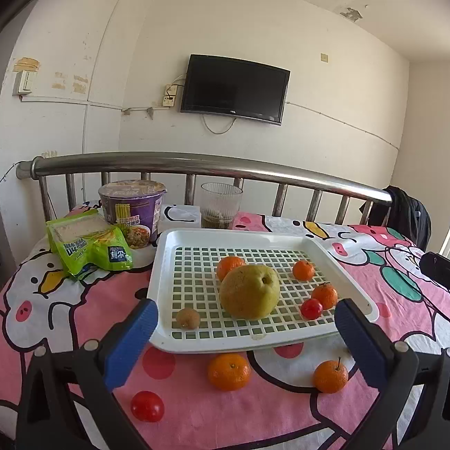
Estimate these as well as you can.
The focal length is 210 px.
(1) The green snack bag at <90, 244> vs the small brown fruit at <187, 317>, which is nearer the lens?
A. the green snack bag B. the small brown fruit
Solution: B. the small brown fruit
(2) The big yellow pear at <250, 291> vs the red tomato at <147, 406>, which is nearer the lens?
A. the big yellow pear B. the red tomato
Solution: B. the red tomato
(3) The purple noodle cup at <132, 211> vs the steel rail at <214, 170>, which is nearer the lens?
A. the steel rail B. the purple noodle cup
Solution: B. the purple noodle cup
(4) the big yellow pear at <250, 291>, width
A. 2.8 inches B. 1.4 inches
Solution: A. 2.8 inches
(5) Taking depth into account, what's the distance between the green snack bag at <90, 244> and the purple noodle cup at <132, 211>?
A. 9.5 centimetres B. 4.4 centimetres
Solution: A. 9.5 centimetres
